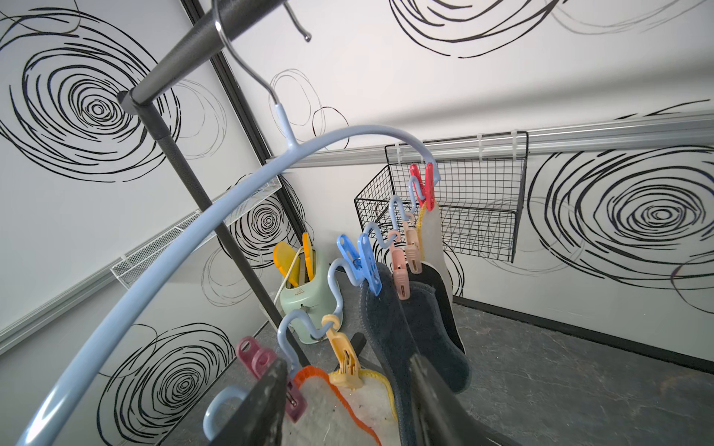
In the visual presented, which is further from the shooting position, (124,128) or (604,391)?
(124,128)

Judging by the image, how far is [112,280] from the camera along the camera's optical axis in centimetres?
56.5

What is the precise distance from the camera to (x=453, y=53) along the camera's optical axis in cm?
41.1

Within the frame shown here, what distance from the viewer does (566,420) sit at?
1.375ft

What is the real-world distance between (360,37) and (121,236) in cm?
67.5

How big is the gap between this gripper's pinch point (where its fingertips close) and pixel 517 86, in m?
0.466

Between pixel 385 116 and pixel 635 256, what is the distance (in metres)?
0.520

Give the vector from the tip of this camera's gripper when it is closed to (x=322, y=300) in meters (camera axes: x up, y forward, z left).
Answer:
(-0.140, 0.552, 0.071)

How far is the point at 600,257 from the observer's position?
473 mm

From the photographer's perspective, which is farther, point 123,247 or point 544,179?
point 123,247

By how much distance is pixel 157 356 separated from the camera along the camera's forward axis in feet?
2.168

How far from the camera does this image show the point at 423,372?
83 mm

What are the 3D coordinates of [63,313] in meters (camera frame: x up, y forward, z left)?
(-0.175, 0.510, 0.588)

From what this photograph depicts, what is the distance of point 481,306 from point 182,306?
81.1 cm

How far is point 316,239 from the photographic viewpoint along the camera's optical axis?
39.13 inches

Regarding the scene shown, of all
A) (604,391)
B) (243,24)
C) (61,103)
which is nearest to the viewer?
(243,24)

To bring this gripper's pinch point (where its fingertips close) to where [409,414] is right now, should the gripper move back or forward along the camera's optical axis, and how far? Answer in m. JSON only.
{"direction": "forward", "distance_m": 0.032}

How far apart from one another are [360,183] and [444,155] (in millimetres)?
262

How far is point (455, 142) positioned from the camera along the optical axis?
0.461m

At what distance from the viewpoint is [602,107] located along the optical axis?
0.354 metres

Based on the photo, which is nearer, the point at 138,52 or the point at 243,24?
the point at 243,24

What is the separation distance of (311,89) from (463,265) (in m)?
0.573

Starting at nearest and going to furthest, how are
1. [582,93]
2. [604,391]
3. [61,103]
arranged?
[582,93] → [604,391] → [61,103]

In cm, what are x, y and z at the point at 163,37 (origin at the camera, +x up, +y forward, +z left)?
(43.1, 62.1, 46.6)

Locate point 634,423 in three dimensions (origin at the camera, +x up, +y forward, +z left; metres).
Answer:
(-0.295, 0.392, -0.448)

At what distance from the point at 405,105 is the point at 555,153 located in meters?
0.274

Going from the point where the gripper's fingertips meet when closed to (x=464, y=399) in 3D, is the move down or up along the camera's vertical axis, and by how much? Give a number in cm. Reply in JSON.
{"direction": "down", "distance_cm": 27.4}
